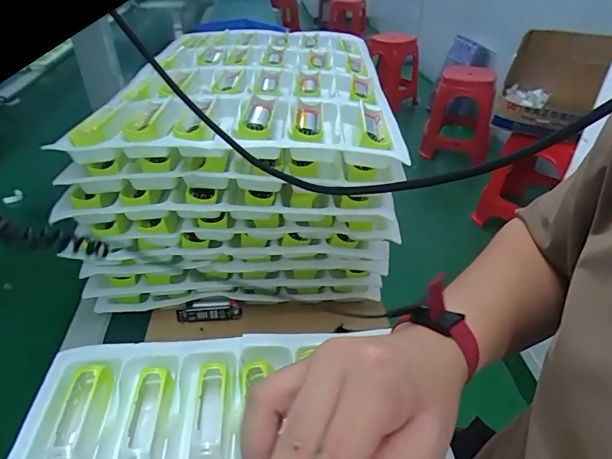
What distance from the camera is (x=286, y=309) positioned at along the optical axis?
18.14 inches

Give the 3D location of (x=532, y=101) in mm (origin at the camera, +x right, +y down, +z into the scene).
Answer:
(949, -536, 1761)

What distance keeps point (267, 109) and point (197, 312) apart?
0.742 ft

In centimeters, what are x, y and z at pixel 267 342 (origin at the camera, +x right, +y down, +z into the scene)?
(-3.5, 10.3, 38.6)

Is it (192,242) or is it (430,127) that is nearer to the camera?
(192,242)

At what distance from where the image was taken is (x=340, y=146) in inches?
14.08

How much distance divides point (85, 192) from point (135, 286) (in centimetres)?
11.0

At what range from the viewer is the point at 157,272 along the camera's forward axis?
43.2 centimetres

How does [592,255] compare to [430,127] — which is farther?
[430,127]

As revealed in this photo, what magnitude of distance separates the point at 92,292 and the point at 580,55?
5.438ft

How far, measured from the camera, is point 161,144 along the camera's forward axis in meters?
0.351

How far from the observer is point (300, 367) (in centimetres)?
22.2

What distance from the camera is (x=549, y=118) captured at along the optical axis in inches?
60.05

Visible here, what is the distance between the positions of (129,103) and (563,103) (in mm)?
1560

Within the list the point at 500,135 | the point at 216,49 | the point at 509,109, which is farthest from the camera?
the point at 500,135

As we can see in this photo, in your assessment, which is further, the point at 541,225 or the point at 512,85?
the point at 512,85

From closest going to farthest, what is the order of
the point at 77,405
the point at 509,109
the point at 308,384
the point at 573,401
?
the point at 308,384 → the point at 573,401 → the point at 77,405 → the point at 509,109

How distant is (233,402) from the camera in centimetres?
35.5

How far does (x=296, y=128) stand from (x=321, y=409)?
0.247 meters

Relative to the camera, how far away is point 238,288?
0.455 meters

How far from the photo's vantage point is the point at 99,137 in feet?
1.268

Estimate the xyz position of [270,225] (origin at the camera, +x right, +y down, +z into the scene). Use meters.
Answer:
(-0.034, -0.004, 0.405)

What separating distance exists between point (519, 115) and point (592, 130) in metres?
0.708
